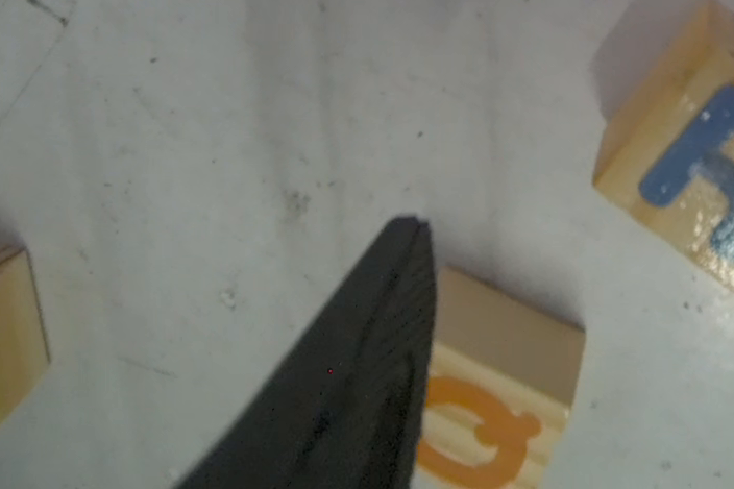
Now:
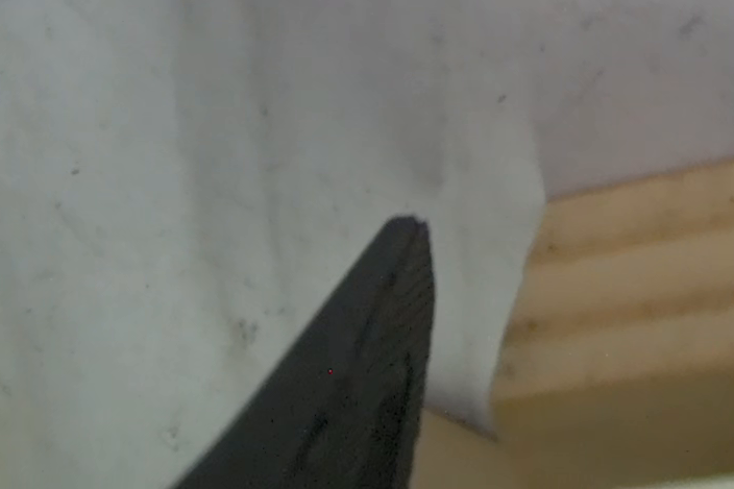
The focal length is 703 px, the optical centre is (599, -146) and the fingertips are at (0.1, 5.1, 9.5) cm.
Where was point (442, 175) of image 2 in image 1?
[476, 64]
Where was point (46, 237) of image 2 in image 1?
[125, 118]
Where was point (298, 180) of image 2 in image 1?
[350, 68]
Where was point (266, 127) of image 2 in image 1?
[324, 21]
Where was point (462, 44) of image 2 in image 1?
out of view
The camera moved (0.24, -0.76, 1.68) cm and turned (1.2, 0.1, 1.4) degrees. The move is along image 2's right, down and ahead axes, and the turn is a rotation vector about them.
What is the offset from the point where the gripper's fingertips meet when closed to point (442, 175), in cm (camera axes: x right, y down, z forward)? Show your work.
Match in image 1: (476, 64)
Lens distortion: small
Without the rotation = (476, 64) rotated by (-1.2, -0.1, -1.4) degrees = (479, 83)
Shift in y = 83 - 175 = -92 px
Pixels from centre = 83 - (-146) = 229 px
Depth = (focal length × move down - pixels from centre × move ahead) / shift = (703 × (-0.76) - 229 × 1.68) / (-92) = (-534.28 - 384.72) / (-92) = -919 / (-92) = 10.0 cm
Right of the camera ≈ -2.2 cm
Down from the camera ≈ 4.3 cm
Offset = (right, down, depth) - fingertips = (-2.2, 4.3, 10.0) - (0.1, 5.1, 9.5) = (-2.3, -0.8, 0.5) cm
Would closing now pinch that exact spot? maybe
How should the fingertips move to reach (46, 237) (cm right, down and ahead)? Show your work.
Match in image 1: (125, 118)
Lens distortion: small
Without the rotation = (125, 118) rotated by (-1.2, -0.1, -1.4) degrees = (126, 147)
Shift in y = 147 - 237 = -90 px
Pixels from centre = 147 - (-146) = 293 px
Depth = (focal length × move down - pixels from centre × move ahead) / shift = (703 × (-0.76) - 293 × 1.68) / (-90) = (-534.28 - 492.24) / (-90) = -1026.52 / (-90) = 11.4 cm
Right of the camera ≈ -9.0 cm
Down from the camera ≈ 5.8 cm
Offset = (right, down, depth) - fingertips = (-9.0, 5.8, 11.4) - (0.1, 5.1, 9.5) = (-9.1, 0.7, 1.9) cm
Would closing now pinch that exact spot? no
